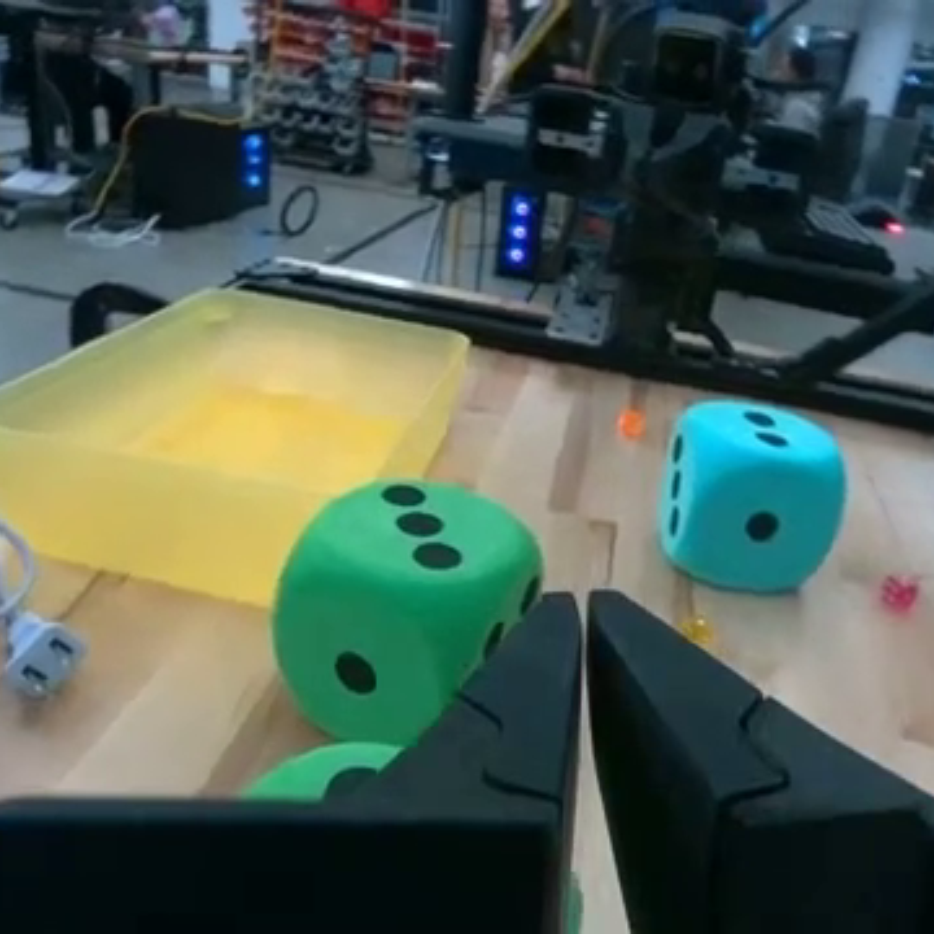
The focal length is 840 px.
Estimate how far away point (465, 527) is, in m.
0.303
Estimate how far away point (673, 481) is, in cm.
46.0
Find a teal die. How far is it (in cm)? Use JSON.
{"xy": [751, 504], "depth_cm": 41.8}
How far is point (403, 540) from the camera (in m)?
0.291
